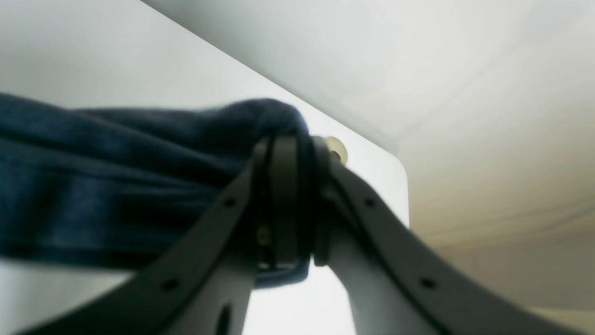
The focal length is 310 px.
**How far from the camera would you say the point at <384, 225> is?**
About 7.6 centimeters from the camera.

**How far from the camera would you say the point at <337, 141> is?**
About 62.9 centimeters from the camera.

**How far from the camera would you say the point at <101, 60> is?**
About 42.1 centimeters from the camera.

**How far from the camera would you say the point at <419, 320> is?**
About 5.2 centimeters from the camera.

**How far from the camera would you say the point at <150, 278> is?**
About 6.0 centimeters from the camera.

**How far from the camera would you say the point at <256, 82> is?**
About 56.1 centimeters from the camera.

